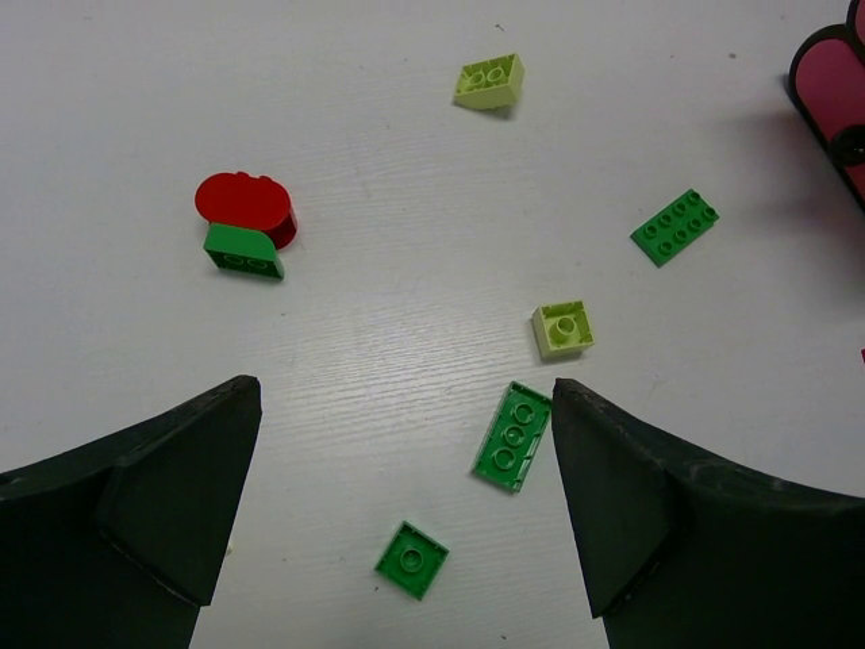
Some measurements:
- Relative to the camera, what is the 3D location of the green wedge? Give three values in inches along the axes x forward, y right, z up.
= 13.5, -4.5, 2.0
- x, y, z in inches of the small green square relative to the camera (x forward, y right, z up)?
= 12.2, -0.2, -5.3
